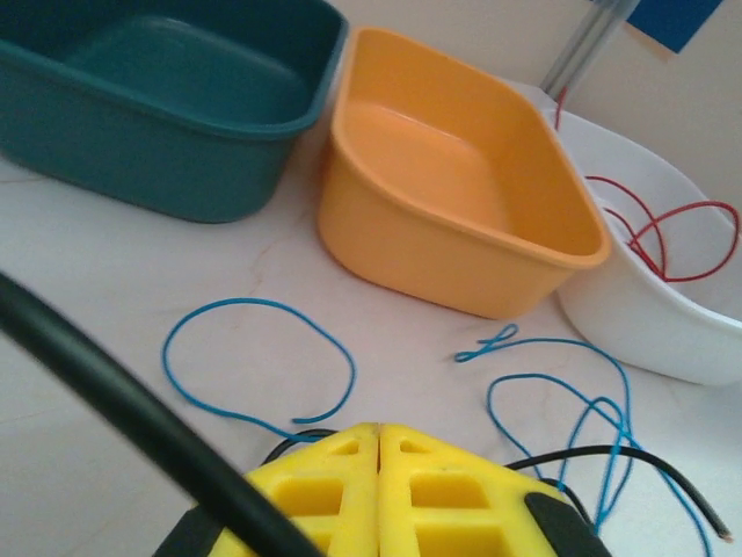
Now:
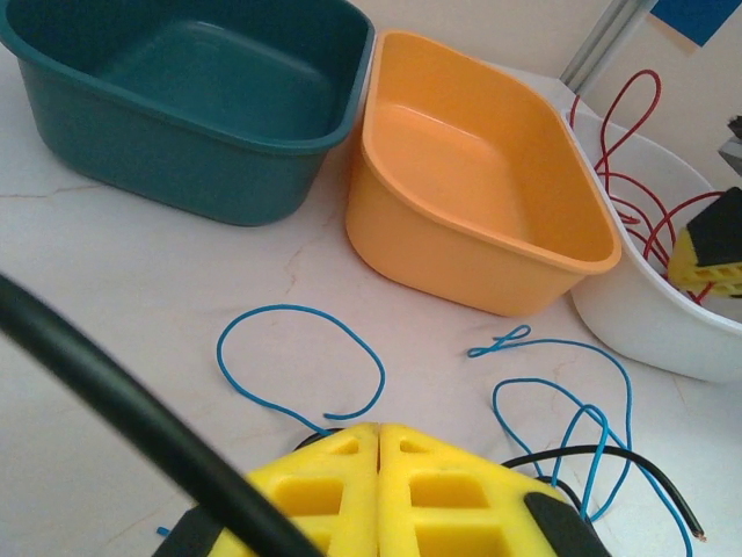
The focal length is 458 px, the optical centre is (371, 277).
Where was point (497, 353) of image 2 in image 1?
[483, 356]
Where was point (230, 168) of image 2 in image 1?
[184, 155]
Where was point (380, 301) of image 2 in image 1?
[355, 302]
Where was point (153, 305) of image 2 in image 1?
[96, 306]
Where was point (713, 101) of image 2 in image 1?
[691, 106]
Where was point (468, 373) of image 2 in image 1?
[451, 378]
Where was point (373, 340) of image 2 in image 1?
[347, 344]
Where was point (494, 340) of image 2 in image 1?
[479, 343]
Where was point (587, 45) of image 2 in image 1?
[565, 54]
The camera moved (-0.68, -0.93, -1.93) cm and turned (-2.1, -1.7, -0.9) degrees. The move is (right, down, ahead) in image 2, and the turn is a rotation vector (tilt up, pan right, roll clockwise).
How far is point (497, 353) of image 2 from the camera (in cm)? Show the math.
In image 1: (483, 356)
Lens distortion: small
Without the rotation = (483, 356) rotated by (2.1, 1.7, 0.9) degrees = (496, 341)
Disparity in y = 341 - 353 = -12 px
Pixels from centre = 341 - 277 = 64 px
Depth = (focal length * move down - pixels from centre * move ahead) / disparity = (458 * (-0.93) - 64 * (-1.93)) / (-12) = (-425.94 - (-123.52)) / (-12) = -302.42 / (-12) = 25.2 cm
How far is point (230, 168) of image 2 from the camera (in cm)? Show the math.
In image 1: (184, 155)
Lens distortion: small
Without the rotation = (184, 155) rotated by (2.1, 1.7, 0.9) degrees = (200, 136)
Disparity in y = 136 - 168 = -32 px
Pixels from centre = 136 - 277 = -141 px
Depth = (focal length * move down - pixels from centre * move ahead) / disparity = (458 * (-0.93) - (-141) * (-1.93)) / (-32) = (-425.94 - 272.13) / (-32) = -698.07 / (-32) = 21.8 cm
